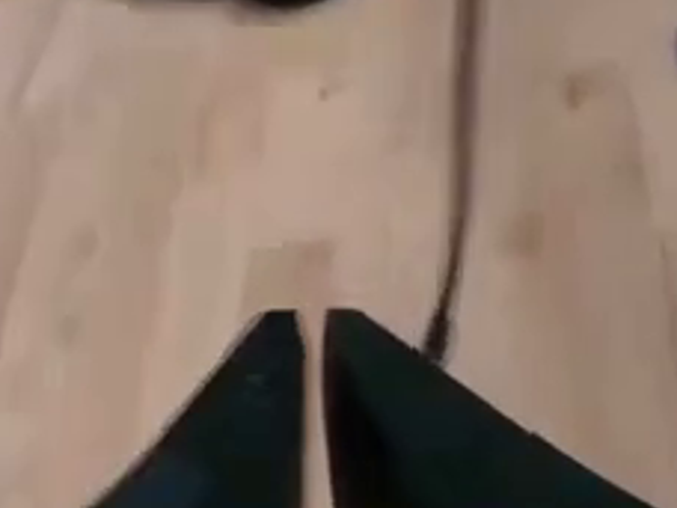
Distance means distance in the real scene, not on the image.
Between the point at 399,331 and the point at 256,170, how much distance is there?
0.13 meters

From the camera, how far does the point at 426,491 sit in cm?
7.0

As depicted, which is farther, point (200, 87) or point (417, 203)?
point (200, 87)

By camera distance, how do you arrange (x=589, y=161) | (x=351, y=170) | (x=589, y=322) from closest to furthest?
(x=589, y=322) < (x=589, y=161) < (x=351, y=170)

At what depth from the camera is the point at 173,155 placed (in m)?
0.53

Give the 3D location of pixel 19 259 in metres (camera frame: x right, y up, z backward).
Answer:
(-0.181, -0.003, -0.529)

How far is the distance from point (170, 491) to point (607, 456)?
0.33 m

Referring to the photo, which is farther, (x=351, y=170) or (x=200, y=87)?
(x=200, y=87)

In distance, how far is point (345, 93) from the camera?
1.681 feet

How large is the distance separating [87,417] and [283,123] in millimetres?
184

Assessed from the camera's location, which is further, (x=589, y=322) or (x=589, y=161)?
(x=589, y=161)

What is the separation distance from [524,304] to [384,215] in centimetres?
8.3

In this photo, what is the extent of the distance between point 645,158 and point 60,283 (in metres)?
0.30

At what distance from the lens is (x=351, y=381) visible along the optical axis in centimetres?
8.8

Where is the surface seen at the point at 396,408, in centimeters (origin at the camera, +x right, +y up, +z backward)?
(0.4, -1.2, -8.0)

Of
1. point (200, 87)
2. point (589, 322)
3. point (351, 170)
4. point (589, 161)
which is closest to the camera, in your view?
point (589, 322)

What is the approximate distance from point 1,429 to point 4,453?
0.01 meters

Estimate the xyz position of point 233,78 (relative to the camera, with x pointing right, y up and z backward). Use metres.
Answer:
(-0.062, 0.101, -0.548)

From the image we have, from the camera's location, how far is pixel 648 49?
1.516 feet

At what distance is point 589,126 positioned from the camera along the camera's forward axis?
45.0cm

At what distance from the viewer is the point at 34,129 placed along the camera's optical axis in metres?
0.58

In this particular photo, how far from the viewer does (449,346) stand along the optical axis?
416 mm

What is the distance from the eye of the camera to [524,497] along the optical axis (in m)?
0.07
